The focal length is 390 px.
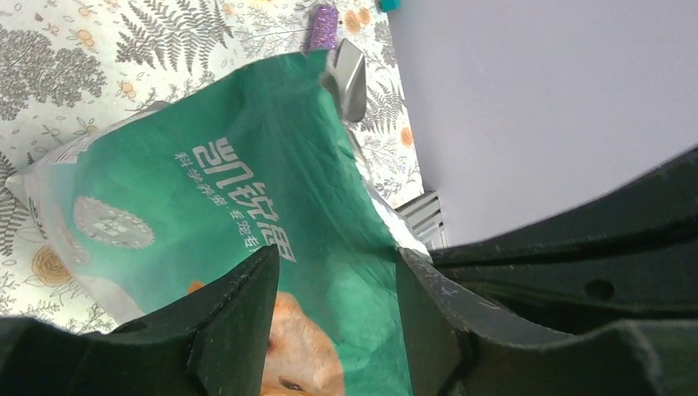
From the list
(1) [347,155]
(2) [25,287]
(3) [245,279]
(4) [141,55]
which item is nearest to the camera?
(3) [245,279]

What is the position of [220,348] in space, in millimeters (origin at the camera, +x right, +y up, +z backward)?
(-25, -30, -76)

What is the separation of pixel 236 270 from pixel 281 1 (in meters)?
0.569

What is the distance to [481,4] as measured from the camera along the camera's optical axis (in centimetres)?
69.6

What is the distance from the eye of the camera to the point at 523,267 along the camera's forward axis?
15.1 cm

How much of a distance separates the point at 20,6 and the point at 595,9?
2.386 ft

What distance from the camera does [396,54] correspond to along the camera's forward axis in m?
0.818

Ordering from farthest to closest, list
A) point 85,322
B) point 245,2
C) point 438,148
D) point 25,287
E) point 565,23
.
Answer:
point 438,148
point 565,23
point 245,2
point 85,322
point 25,287

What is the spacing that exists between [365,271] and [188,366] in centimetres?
10.3

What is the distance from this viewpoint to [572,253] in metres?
0.148

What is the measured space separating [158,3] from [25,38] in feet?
0.476

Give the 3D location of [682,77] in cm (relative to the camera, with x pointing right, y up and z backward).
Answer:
(47.3, 17.1, -56.3)

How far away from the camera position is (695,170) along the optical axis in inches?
5.20

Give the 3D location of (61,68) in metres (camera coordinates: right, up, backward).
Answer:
(-0.282, 0.127, -0.377)

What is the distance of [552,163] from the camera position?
706mm

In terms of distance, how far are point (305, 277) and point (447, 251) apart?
61 mm

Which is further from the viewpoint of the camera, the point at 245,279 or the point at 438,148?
the point at 438,148

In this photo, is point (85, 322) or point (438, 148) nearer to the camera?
point (85, 322)

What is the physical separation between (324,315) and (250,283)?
0.087 meters

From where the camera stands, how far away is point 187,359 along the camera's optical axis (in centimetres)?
6.1

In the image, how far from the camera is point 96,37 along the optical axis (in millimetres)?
401

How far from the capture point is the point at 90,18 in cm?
39.8

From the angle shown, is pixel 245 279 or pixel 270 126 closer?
pixel 245 279
